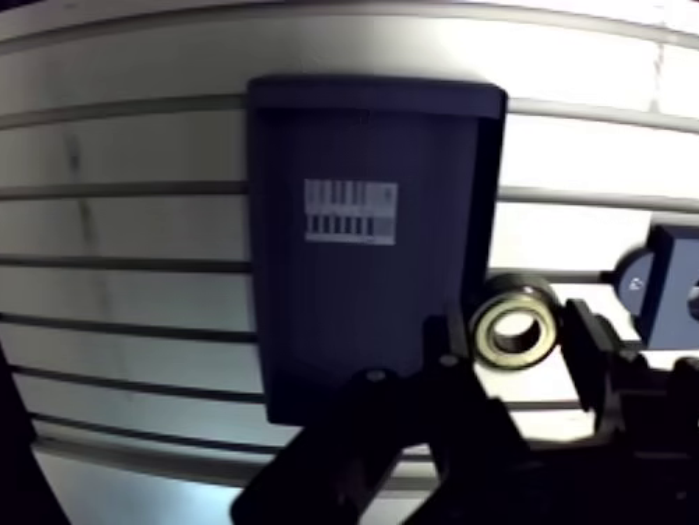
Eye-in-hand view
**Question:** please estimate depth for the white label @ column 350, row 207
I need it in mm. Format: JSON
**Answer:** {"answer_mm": 291}

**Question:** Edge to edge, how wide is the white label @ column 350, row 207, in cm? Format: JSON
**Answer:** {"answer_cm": 3.5}

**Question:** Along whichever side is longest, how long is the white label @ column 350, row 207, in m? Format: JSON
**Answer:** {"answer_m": 0.050}

